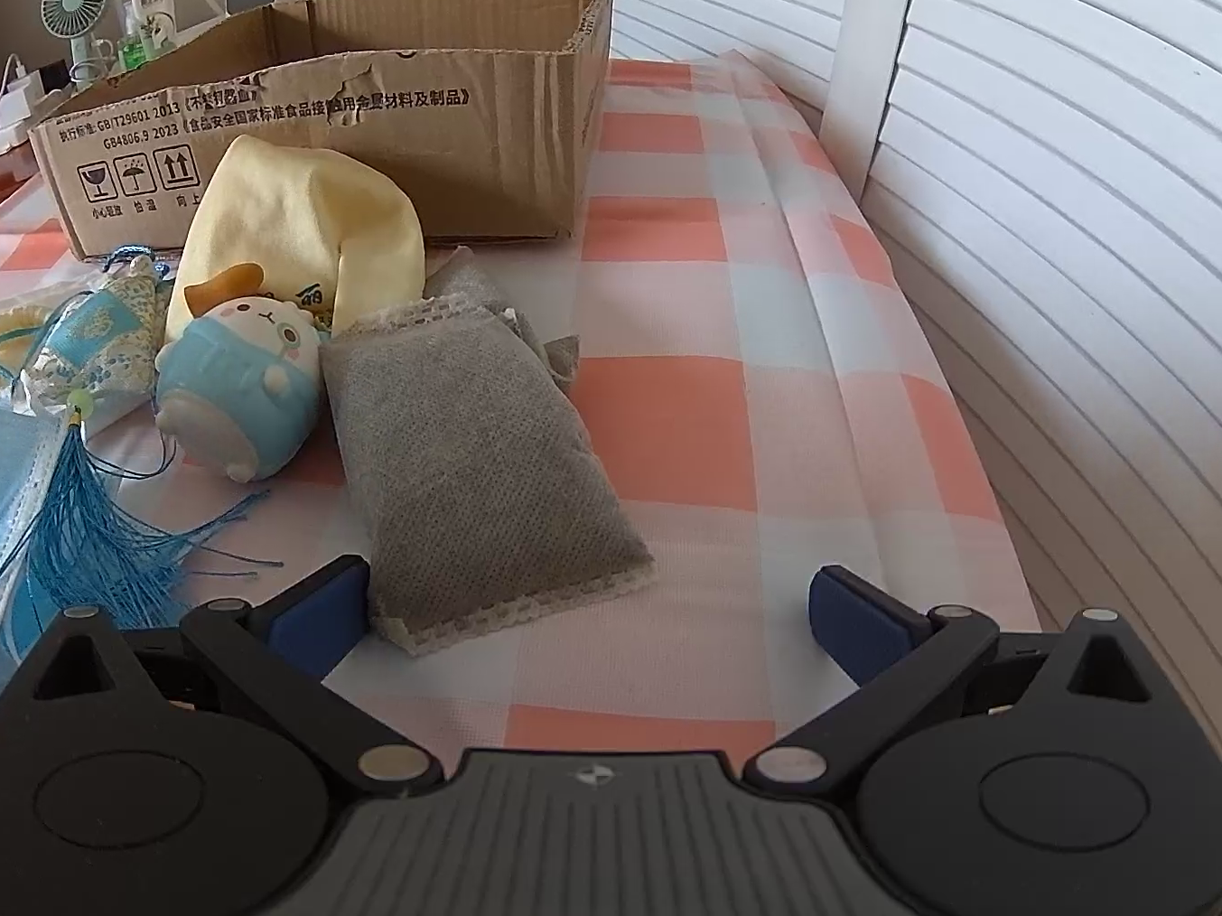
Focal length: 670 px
(1) Which is nearer to the camera, would you say: the blue plush toy or the pink-and-white checked sheet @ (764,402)?
Solution: the blue plush toy
(2) How wide is the grey pouch @ (489,504) where the fingers would close on it?
Solution: 2.2 inches
